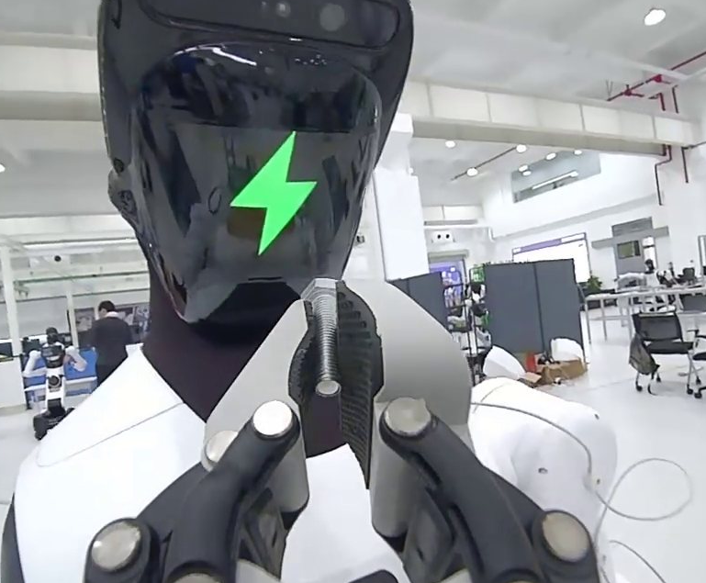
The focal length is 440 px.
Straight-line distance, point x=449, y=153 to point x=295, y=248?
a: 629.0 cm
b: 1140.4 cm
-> a
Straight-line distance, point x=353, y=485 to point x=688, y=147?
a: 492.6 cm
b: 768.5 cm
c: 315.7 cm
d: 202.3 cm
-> b
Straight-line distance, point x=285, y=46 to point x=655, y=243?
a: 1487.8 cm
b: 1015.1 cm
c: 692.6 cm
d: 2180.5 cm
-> c
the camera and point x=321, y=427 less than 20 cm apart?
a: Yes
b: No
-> b
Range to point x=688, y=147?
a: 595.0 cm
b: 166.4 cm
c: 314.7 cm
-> a
